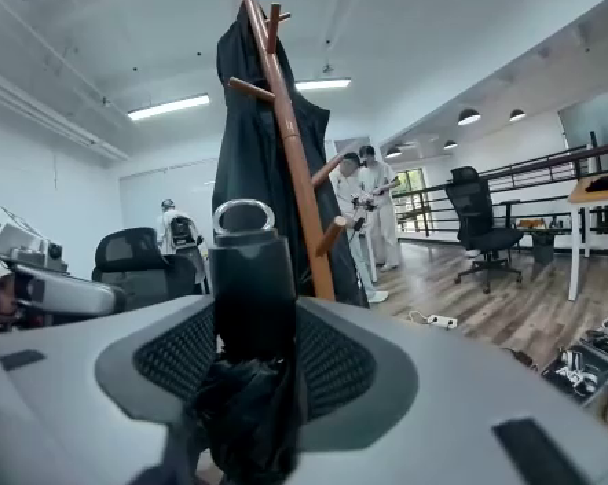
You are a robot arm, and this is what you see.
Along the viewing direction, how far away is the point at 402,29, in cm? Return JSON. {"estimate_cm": 215.5}
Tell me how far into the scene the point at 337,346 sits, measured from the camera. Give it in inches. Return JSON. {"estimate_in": 2.9}
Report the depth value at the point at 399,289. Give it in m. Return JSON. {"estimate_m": 2.411}
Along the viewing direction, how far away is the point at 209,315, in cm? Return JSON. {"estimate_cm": 9.1}
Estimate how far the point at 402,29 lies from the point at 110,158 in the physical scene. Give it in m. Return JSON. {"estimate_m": 5.700}
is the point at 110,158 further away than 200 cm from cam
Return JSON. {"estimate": true}
